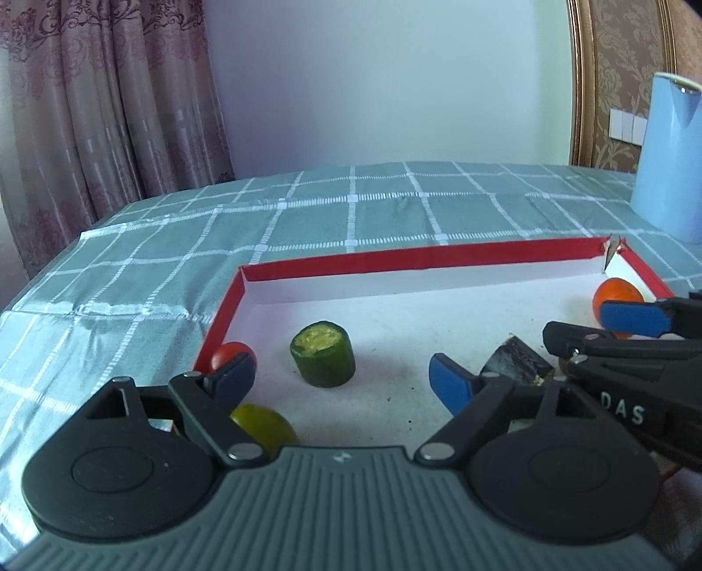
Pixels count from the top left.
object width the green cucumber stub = 30 millimetres.
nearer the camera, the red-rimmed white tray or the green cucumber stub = The green cucumber stub.
